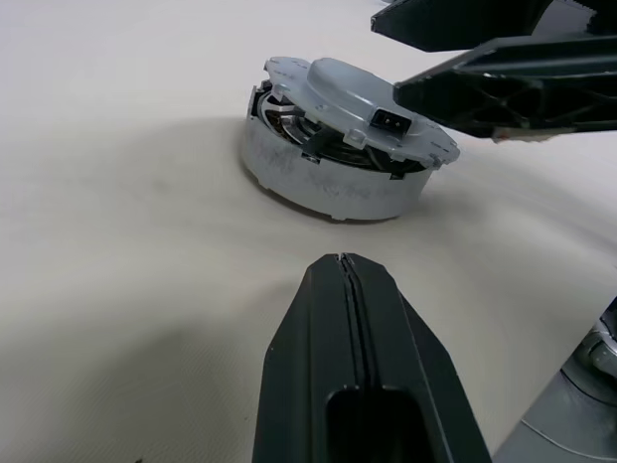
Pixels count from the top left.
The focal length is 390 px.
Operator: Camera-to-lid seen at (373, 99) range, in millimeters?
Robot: 155
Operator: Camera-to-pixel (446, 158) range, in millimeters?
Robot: 163
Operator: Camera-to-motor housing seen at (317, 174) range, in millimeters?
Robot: 156
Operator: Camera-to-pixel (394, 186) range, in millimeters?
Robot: 164
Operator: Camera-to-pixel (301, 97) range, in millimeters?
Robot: 157
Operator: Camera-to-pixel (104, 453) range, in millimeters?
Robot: 82
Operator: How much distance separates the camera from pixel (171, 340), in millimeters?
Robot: 104
